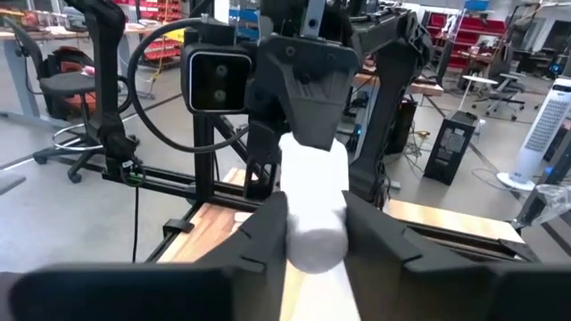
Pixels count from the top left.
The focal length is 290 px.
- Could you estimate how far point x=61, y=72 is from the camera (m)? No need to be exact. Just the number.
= 2.4
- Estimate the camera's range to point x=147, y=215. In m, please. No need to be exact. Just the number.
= 1.6
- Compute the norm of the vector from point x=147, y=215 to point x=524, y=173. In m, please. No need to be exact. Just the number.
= 2.9
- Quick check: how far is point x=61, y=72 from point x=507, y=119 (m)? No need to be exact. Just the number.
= 5.3
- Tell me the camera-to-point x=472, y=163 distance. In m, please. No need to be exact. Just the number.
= 2.7
